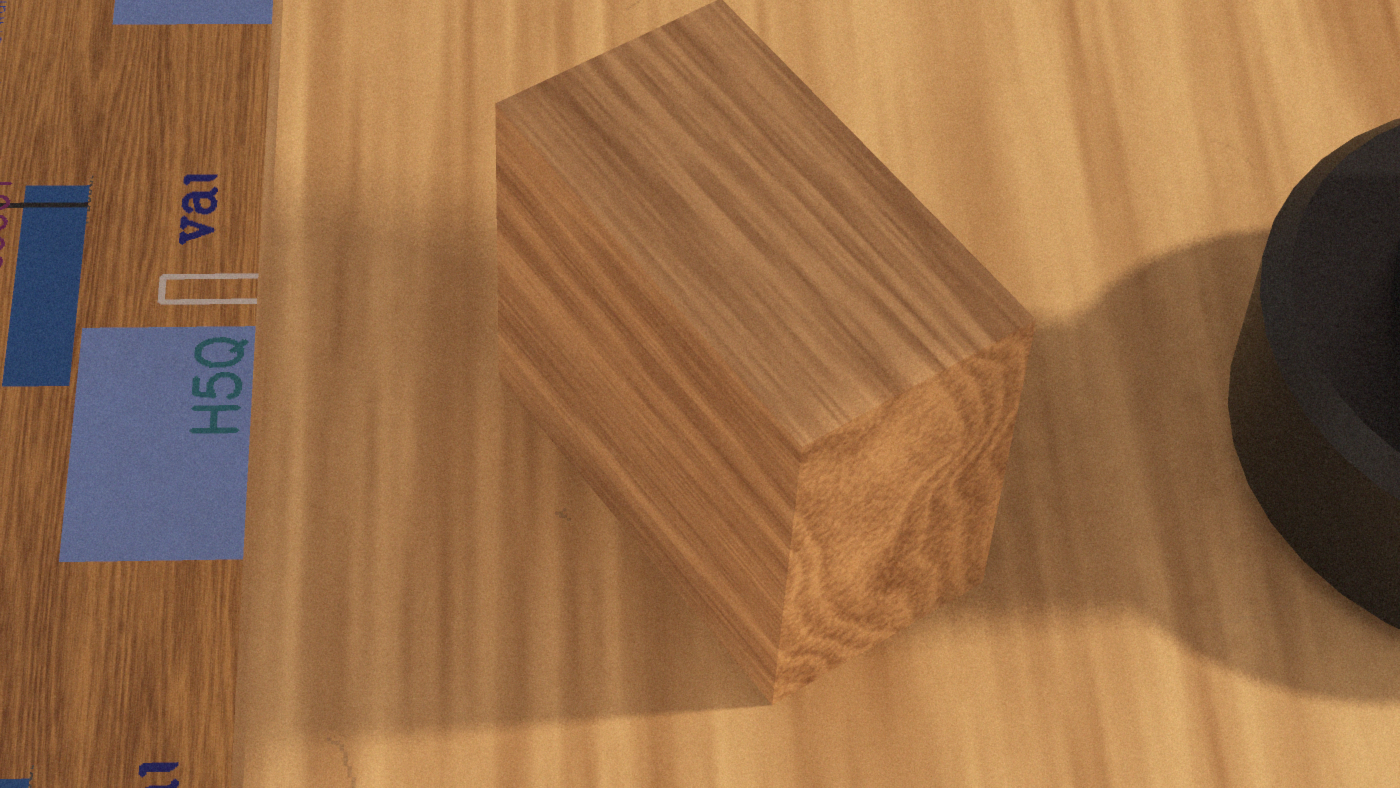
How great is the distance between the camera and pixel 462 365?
48.4 cm

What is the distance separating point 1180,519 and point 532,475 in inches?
3.99

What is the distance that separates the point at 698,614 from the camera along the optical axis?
0.455m

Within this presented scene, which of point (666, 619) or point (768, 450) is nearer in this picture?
point (768, 450)

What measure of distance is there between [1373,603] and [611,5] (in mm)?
175

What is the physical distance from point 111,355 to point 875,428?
0.895 meters

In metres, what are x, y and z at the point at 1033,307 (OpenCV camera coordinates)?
(0.055, -0.014, 0.497)

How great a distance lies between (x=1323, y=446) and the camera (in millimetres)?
444

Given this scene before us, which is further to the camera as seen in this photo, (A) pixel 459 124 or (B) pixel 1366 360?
(A) pixel 459 124

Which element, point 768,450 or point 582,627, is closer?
point 768,450

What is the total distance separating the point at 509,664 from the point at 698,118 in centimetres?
8.6

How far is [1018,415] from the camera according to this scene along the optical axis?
483 millimetres

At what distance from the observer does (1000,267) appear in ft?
1.647

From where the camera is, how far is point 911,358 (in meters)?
0.407

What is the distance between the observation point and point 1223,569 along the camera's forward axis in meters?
0.465

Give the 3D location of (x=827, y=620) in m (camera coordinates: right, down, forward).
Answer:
(0.019, 0.033, 0.438)

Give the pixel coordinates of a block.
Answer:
[753, 344]

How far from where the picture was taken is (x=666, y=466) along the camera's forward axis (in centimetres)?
44.0
